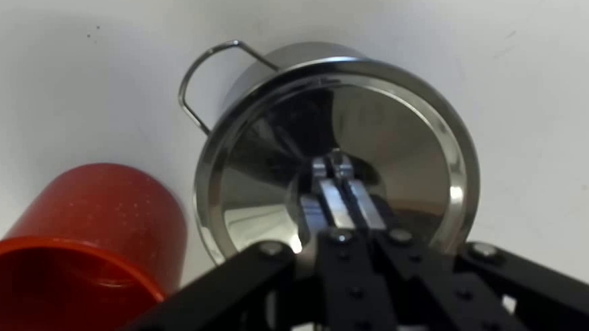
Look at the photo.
**Question:** Estimate how far from the lens the red cup @ (106, 211) is.
a: 76.7 cm b: 38.9 cm c: 19.7 cm
**Answer:** c

**Question:** What's the depth of the silver lid @ (402, 130) in this frame?
a: 11.6 cm b: 17.6 cm
**Answer:** b

**Question:** Quick one: depth of point (234, 221)?
a: 77.0 cm b: 18.2 cm c: 37.4 cm
**Answer:** b

**Question:** Seen from the camera, which is farther off, point (473, 286) or point (159, 175)?
a: point (159, 175) b: point (473, 286)
**Answer:** a

**Question:** Estimate the true distance between the red cup @ (106, 211) and the silver lid @ (402, 130).
a: 22.8 cm b: 12.1 cm
**Answer:** b

**Question:** Point (70, 265) is how far from the camera?
a: 82.7 cm b: 25.4 cm c: 45.8 cm
**Answer:** b

**Question:** For point (260, 283) and point (234, 140), which is farther from the camera?
a: point (260, 283) b: point (234, 140)
**Answer:** b

**Question:** Give me the depth of point (518, 315).
a: 22.3 cm b: 11.7 cm
**Answer:** b

